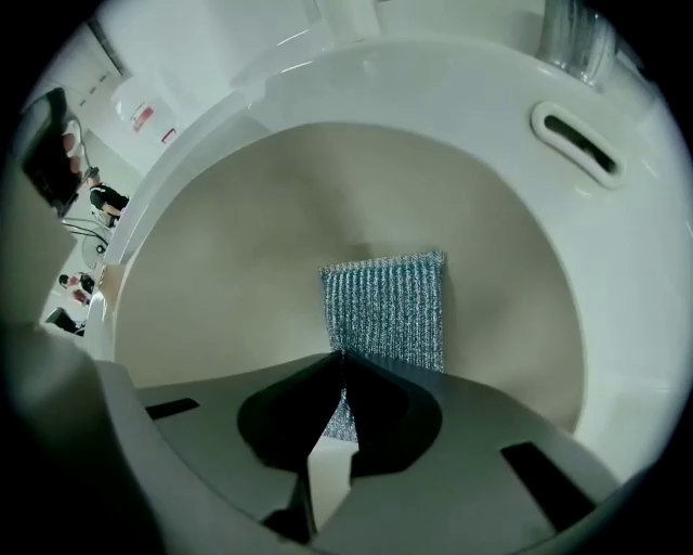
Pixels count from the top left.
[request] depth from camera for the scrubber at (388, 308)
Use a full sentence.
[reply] Measured from the camera, the scrubber at (388, 308) is 112 millimeters away.
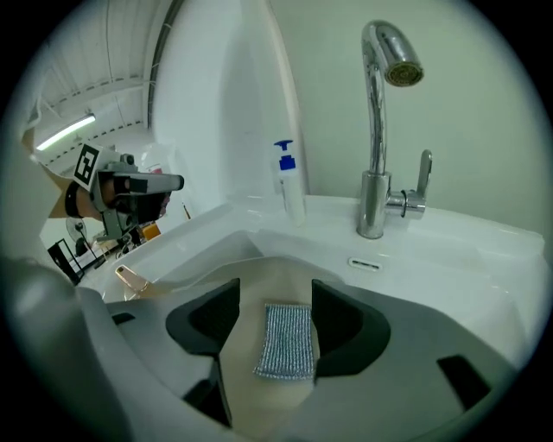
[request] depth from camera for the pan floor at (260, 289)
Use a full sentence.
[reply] Measured from the camera, the pan floor at (260, 289) is 247 millimeters away.
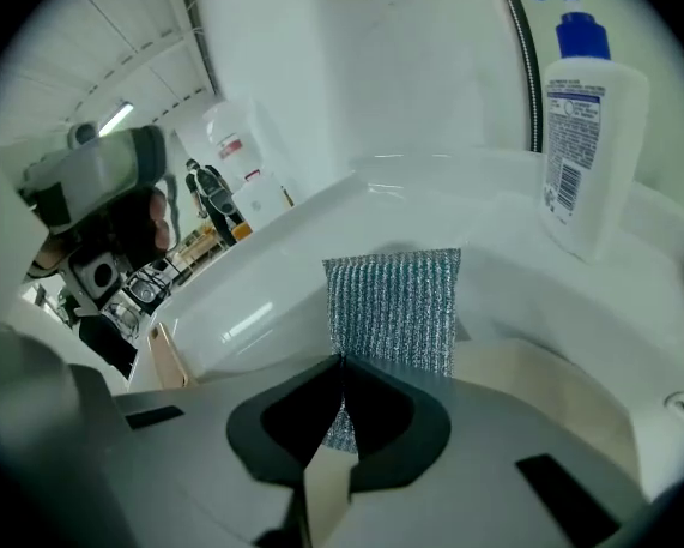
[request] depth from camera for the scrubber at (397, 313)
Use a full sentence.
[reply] Measured from the camera, the scrubber at (397, 313) is 108 millimeters away.
